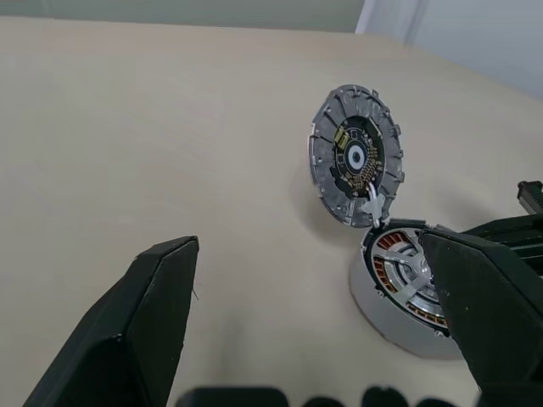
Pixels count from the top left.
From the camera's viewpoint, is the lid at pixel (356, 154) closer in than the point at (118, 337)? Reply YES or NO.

NO

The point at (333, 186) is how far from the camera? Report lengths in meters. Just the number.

0.192

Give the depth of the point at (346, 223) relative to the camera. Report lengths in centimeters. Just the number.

19.4

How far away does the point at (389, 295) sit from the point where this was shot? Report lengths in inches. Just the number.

6.6

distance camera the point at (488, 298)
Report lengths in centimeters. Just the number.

7.2

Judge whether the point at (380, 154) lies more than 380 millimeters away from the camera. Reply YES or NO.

NO

